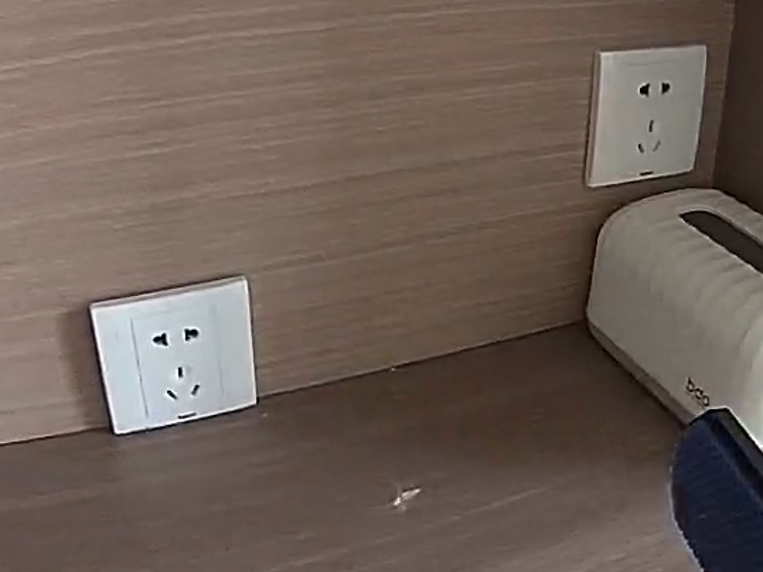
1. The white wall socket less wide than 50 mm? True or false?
false
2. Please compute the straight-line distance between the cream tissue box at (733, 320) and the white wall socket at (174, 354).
around 294 mm
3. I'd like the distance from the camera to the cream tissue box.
around 405 mm
